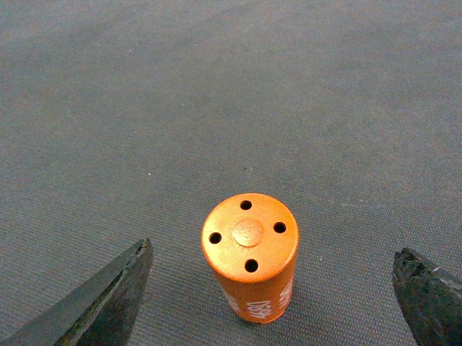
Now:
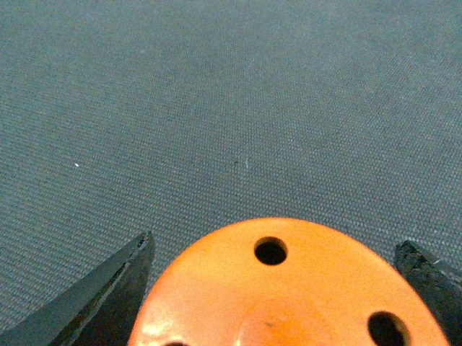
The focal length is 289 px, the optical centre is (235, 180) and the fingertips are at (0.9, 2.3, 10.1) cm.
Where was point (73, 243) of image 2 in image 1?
[152, 215]
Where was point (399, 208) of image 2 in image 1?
[341, 189]
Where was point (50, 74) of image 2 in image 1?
[126, 122]
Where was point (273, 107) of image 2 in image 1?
[267, 135]
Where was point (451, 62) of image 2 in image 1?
[383, 101]
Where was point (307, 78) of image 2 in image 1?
[289, 116]
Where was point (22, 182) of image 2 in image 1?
[119, 184]
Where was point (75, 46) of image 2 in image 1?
[139, 103]
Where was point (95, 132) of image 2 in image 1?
[158, 155]
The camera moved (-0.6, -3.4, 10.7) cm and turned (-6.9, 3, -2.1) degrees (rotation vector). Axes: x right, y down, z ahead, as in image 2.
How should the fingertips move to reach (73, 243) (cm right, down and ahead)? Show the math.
Match in image 1: (152, 215)
Lens distortion: small
Without the rotation = (152, 215) rotated by (6.9, -3, 2.1) degrees = (135, 177)
Shift in y = 177 - 243 = -66 px
Pixels from centre = 177 - 180 = -3 px
Depth = (focal length * move down - pixels from centre * move ahead) / shift = (289 * (-3.4) - (-3) * 10.7) / (-66) = (-982.6 - (-32.1)) / (-66) = -950.5 / (-66) = 14.4 cm
Right of the camera = (x - centre x) * depth / focal length = (73 - 235) * 14.4 / 289 = -8.1 cm
Down from the camera = (y - centre y) * depth / focal length = (243 - 180) * 14.4 / 289 = 3.1 cm
Offset = (right, down, depth) - fingertips = (-8.1, 3.1, 14.4) - (0.9, 2.3, 10.1) = (-9.0, 0.8, 4.3) cm
If I closed now, would that point be between the fingertips? no
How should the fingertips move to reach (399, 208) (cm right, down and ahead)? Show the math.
Match in image 1: (341, 189)
Lens distortion: small
Without the rotation = (341, 189) rotated by (6.9, -3, 2.1) degrees = (325, 158)
Shift in x = 325 - 399 = -74 px
Pixels from centre = 325 - 235 = 90 px
Depth = (focal length * move right - pixels from centre * move ahead) / shift = (289 * (-0.6) - 90 * 10.7) / (-74) = (-173.4 - 963) / (-74) = -1136.4 / (-74) = 15.4 cm
Right of the camera = (x - centre x) * depth / focal length = (399 - 235) * 15.4 / 289 = 8.7 cm
Down from the camera = (y - centre y) * depth / focal length = (208 - 180) * 15.4 / 289 = 1.5 cm
Offset = (right, down, depth) - fingertips = (8.7, 1.5, 15.4) - (0.9, 2.3, 10.1) = (7.8, -0.8, 5.3) cm
If I closed now, would that point be between the fingertips? no
